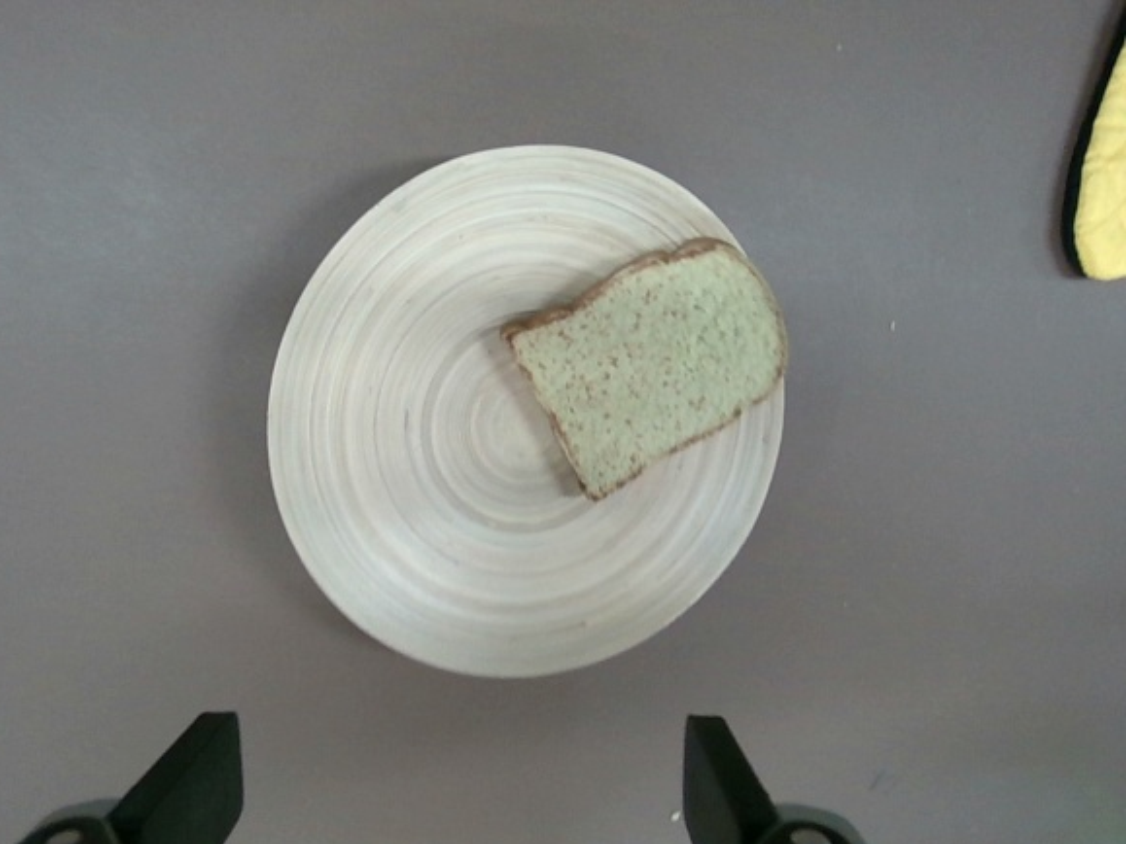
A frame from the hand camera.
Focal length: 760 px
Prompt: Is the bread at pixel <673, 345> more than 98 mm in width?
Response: yes

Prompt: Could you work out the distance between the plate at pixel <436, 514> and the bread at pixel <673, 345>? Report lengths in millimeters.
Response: 170 mm

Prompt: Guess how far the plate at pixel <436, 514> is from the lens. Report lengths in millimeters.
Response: 451 mm

